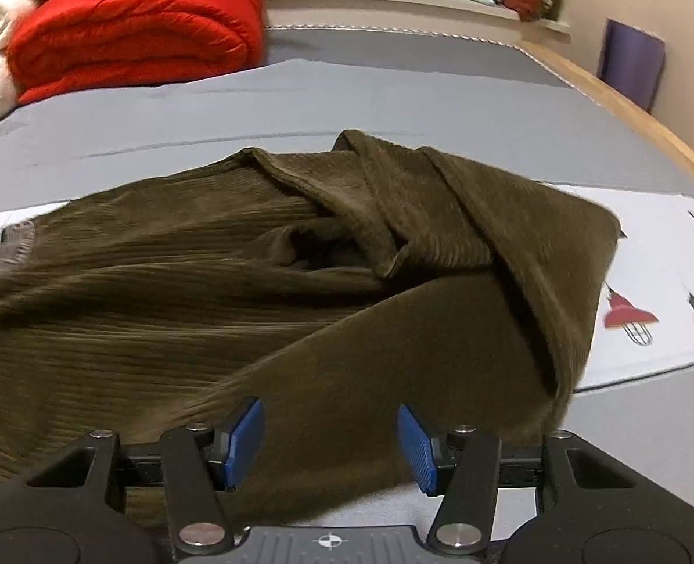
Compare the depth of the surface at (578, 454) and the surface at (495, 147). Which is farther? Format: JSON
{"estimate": "surface at (495, 147)"}
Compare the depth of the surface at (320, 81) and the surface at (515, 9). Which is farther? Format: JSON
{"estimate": "surface at (515, 9)"}
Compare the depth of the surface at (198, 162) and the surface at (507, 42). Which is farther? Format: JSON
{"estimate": "surface at (507, 42)"}
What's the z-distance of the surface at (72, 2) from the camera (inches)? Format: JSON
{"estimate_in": 23.3}
